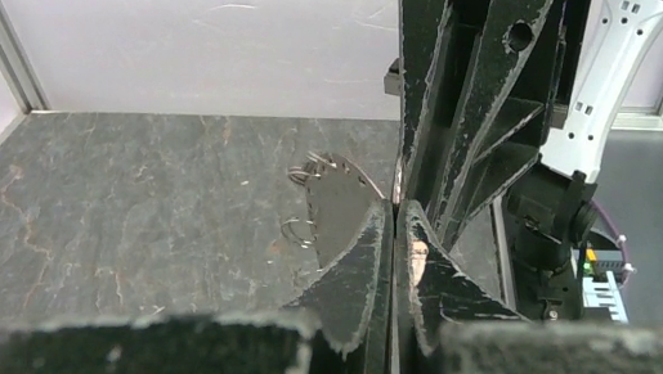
For this image, is the camera closer to the spot at [196, 352] or not, when compared with the spot at [19, 153]? (Y/N)
Y

Estimate depth: the spot at [614, 55]. In m, please. Reply in plain English.
Seen from the camera, the spot at [614, 55] lies at a depth of 0.482m.

How much extra depth does the spot at [234, 247] have over the spot at [599, 40], in m? Reply in plain English.
The camera's distance to the spot at [234, 247] is greater than its distance to the spot at [599, 40] by 0.205m.

Distance of the spot at [471, 252] from the lens, in m? Reply in plain English.
The camera sees the spot at [471, 252] at a depth of 0.660m.

How far does the camera sit from the spot at [143, 253], in m? Reply in plain English.
Measured from the camera, the spot at [143, 253] is 0.698m away.

